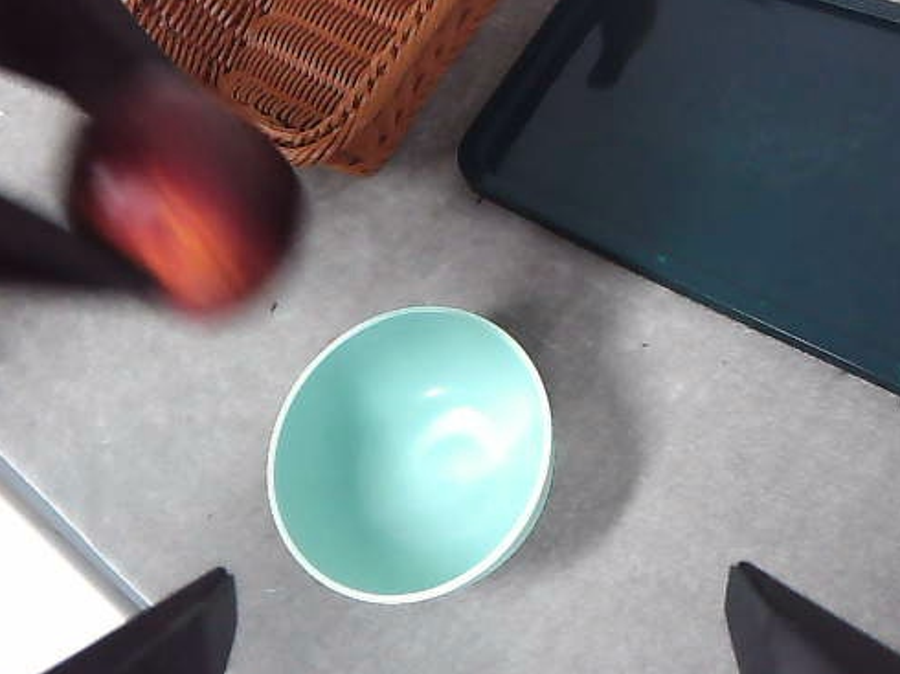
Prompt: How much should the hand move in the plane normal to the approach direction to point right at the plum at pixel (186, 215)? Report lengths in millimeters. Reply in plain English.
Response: In the gripper's own frame, pointing the fingers straight at the plum at pixel (186, 215) calls for a shift of 56 millimeters to the left and 47 millimeters up.

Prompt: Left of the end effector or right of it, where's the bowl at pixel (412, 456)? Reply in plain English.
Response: To bring the tool in line with the bowl at pixel (412, 456), nudge it left.

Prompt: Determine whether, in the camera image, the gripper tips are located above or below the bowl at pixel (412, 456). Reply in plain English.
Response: The gripper tips appear below the bowl at pixel (412, 456) in the camera image.

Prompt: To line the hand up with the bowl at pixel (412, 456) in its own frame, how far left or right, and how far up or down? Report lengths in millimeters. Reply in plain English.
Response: To line the gripper up with the bowl at pixel (412, 456) in its own frame, it should move 32 millimeters to the left and 92 millimeters down.

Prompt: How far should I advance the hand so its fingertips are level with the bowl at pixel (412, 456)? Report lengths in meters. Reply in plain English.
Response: Along the gripper's pointing direction, the bowl at pixel (412, 456) lies ahead of the fingertips by 0.239 meters.

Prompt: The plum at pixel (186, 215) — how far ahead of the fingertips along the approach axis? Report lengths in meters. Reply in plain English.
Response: Measured along the approach axis, the fingertips are short of the plum at pixel (186, 215) by 0.054 meters.

